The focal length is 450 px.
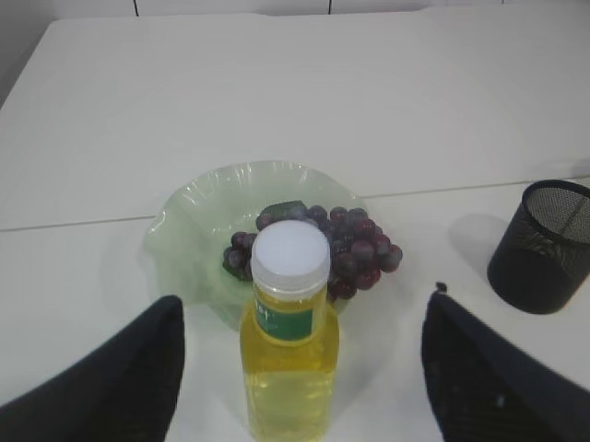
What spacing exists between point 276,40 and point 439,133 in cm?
38.9

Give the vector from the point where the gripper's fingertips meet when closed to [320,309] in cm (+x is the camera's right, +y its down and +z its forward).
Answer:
(1.1, 2.2, 13.1)

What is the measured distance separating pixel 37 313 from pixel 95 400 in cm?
42.5

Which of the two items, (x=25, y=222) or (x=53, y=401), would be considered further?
(x=25, y=222)

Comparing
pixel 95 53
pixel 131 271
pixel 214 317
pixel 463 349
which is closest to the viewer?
pixel 463 349

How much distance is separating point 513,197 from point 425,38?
18.13 inches

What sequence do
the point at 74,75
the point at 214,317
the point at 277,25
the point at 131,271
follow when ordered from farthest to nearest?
the point at 277,25 → the point at 74,75 → the point at 131,271 → the point at 214,317

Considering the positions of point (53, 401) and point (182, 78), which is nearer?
point (53, 401)

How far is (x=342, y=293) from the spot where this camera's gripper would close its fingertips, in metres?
0.260

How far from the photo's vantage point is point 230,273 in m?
0.454

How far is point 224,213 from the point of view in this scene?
0.502 m

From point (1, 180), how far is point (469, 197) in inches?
22.86

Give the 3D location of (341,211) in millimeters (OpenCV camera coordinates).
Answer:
(44, 6, 433)

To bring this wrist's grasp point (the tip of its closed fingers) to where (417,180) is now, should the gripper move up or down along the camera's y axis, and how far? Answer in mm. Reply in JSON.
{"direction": "up", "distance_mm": 68}

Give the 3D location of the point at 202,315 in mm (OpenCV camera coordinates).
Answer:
(-89, 105, 433)

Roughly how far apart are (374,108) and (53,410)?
2.249 feet

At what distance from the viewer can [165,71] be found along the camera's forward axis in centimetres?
77.9

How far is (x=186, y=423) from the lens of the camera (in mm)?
362

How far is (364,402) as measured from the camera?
0.375m

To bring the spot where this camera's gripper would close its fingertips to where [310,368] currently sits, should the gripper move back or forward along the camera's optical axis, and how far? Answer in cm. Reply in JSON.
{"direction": "forward", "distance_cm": 14.2}

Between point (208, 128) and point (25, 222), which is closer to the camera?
point (25, 222)

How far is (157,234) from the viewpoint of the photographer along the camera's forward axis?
0.443 meters

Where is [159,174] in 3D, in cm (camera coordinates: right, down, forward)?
(-17.5, -4.0, 58.2)

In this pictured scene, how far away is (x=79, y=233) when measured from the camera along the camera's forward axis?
1.661 ft

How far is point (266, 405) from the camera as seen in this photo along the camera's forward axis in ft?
0.972

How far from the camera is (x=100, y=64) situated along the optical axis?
78.8 centimetres

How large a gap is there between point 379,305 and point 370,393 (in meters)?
0.089
